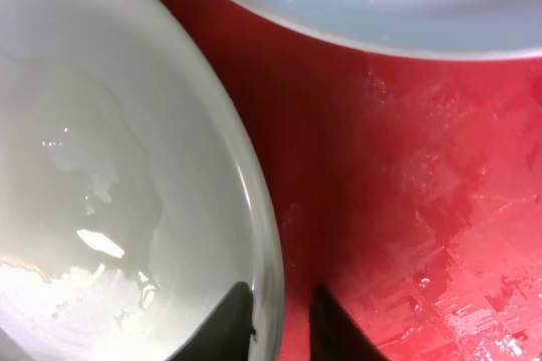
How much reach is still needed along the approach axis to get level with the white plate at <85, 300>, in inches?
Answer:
Approx. 0.8 in.
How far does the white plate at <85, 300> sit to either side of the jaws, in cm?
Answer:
Approximately 7.2 cm to the left.
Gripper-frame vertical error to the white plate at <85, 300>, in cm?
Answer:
Move the gripper 2.1 cm down.
